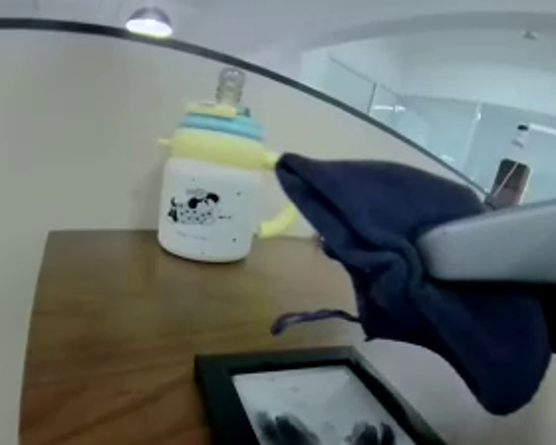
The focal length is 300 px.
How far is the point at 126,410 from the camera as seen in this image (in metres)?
0.112

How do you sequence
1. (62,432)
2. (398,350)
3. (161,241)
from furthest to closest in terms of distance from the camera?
(161,241), (398,350), (62,432)

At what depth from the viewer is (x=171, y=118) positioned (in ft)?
1.374

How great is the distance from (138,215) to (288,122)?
0.288 meters

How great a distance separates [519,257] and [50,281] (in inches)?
12.47

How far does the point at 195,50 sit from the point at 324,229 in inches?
15.71

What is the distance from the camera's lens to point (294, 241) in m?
0.550

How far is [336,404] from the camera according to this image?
140 mm

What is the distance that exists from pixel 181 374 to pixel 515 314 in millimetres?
168

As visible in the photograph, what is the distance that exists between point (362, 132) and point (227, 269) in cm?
44.1

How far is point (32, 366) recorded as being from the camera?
0.122m

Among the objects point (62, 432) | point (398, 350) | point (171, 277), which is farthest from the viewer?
point (171, 277)

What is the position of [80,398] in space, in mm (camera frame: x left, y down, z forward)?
(99, 80, 111)

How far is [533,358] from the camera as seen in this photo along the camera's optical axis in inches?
3.59

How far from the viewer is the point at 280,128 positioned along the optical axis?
1.709 ft

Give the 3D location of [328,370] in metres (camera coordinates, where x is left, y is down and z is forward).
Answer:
(-0.033, 0.090, 0.168)

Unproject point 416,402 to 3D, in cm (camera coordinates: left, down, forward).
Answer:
(-9.7, 11.4, 16.6)

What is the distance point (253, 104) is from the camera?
1.585 ft

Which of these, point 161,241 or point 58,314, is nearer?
point 58,314

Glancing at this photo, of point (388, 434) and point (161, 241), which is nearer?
point (388, 434)

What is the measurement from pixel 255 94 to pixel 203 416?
1.526ft

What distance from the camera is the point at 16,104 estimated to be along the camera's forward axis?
0.987 feet
